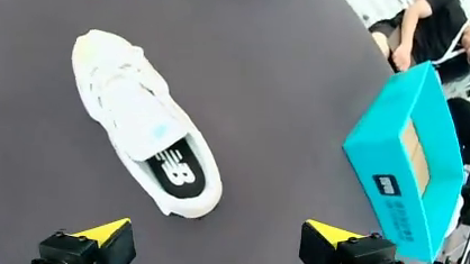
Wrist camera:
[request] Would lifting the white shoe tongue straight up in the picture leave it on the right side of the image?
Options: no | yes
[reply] no
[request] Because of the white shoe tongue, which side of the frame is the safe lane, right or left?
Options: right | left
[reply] right
